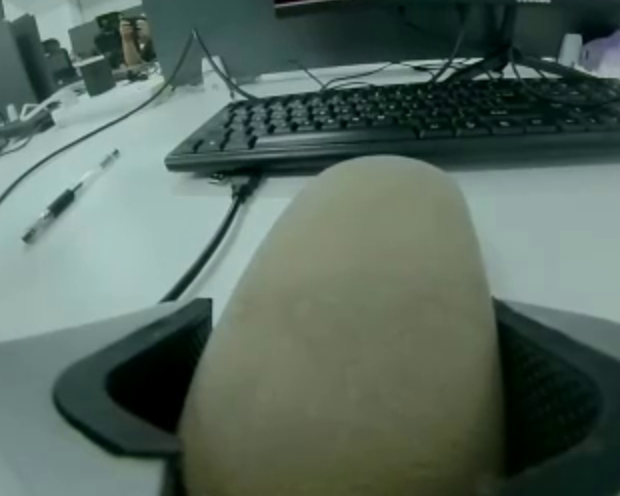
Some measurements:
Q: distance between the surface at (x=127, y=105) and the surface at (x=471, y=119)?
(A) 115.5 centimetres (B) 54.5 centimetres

B

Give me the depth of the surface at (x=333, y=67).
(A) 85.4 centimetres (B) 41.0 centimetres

B

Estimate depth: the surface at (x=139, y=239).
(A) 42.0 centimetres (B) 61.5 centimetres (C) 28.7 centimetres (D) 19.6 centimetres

D

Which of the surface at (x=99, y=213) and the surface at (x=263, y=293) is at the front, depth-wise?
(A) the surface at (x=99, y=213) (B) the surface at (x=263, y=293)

B

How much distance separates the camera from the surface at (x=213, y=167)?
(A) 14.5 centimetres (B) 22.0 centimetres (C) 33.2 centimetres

B

